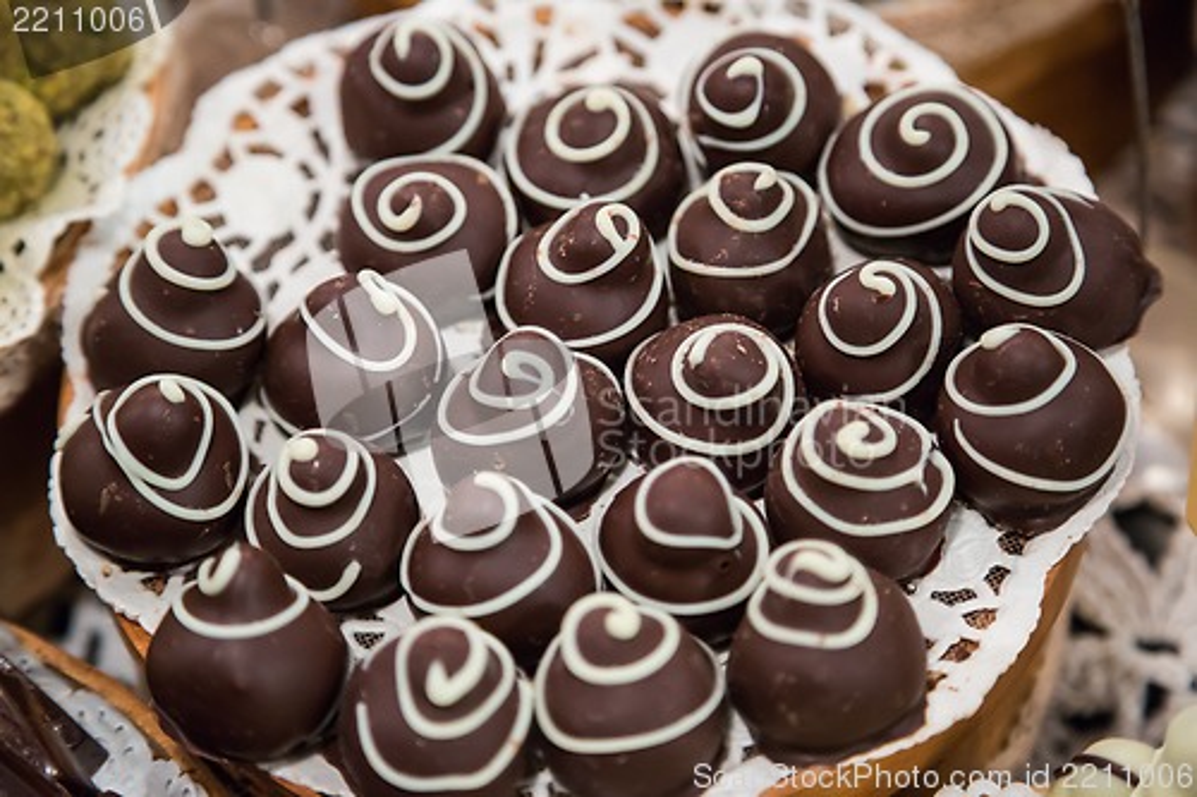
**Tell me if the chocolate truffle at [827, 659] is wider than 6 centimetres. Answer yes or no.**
No

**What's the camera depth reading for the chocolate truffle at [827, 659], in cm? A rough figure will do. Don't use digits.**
Thirty-four centimetres

